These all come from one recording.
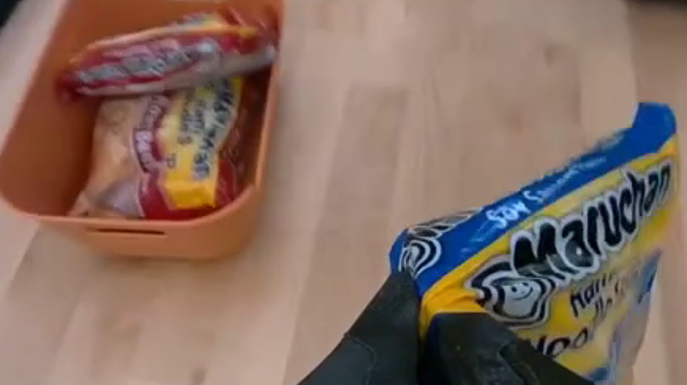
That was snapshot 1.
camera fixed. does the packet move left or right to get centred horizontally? right
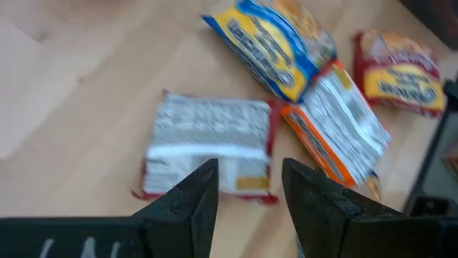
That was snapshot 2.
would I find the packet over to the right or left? right
